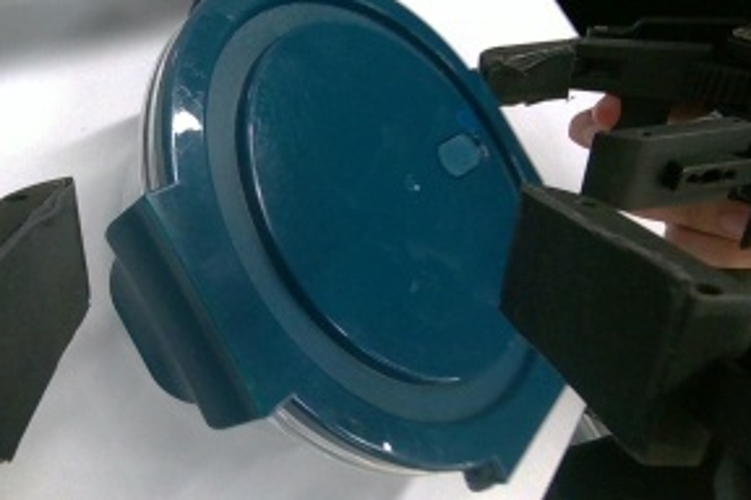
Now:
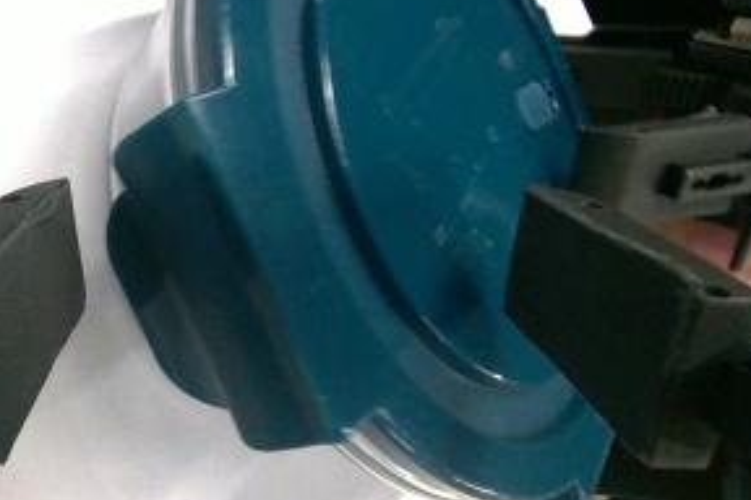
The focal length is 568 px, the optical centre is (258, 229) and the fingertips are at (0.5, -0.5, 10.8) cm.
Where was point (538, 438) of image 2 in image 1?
[464, 424]
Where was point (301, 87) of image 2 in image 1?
[234, 174]
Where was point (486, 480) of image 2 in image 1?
[401, 451]
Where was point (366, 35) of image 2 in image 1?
[293, 125]
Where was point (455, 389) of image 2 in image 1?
[376, 385]
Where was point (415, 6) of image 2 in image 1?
[339, 96]
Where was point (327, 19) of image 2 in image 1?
[259, 120]
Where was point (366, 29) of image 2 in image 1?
[293, 121]
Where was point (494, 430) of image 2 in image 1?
[417, 416]
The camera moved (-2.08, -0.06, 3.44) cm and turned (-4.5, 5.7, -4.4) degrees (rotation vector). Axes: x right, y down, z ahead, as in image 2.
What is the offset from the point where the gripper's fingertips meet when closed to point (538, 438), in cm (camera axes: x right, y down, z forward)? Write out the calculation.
In image 1: (464, 424)
Lens distortion: small
With the camera's turn undone = (464, 424) rotated by (4.5, -5.7, 4.4) degrees = (385, 383)
Disparity in x = 385 - 538 = -153 px
Pixels from centre = 385 - 258 = 127 px
Depth = (focal length * move right - pixels from centre * move ahead) / disparity = (568 * (-2.08) - 127 * 3.44) / (-153) = (-1181.44 - 436.88) / (-153) = -1618.32 / (-153) = 10.6 cm
Right of the camera = (x - centre x) * depth / focal length = (538 - 258) * 10.6 / 568 = 5.2 cm
Down from the camera = (y - centre y) * depth / focal length = (438 - 229) * 10.6 / 568 = 3.9 cm
From the fingertips = (right, down, depth) - fingertips = (5.2, 3.9, 10.6) - (0.5, -0.5, 10.8) = (4.7, 4.4, -0.2) cm
Between the fingers? no
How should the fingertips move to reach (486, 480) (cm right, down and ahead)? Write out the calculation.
In image 1: (401, 451)
Lens distortion: small
With the camera's turn undone = (401, 451) rotated by (4.5, -5.7, 4.4) degrees = (324, 405)
Disparity in x = 324 - 486 = -162 px
Pixels from centre = 324 - 258 = 66 px
Depth = (focal length * move right - pixels from centre * move ahead) / disparity = (568 * (-2.08) - 66 * 3.44) / (-162) = (-1181.44 - 227.04) / (-162) = -1408.48 / (-162) = 8.7 cm
Right of the camera = (x - centre x) * depth / focal length = (486 - 258) * 8.7 / 568 = 3.5 cm
Down from the camera = (y - centre y) * depth / focal length = (480 - 229) * 8.7 / 568 = 3.8 cm
From the fingertips = (right, down, depth) - fingertips = (3.5, 3.8, 8.7) - (0.5, -0.5, 10.8) = (3.0, 4.3, -2.1) cm
Between the fingers? no
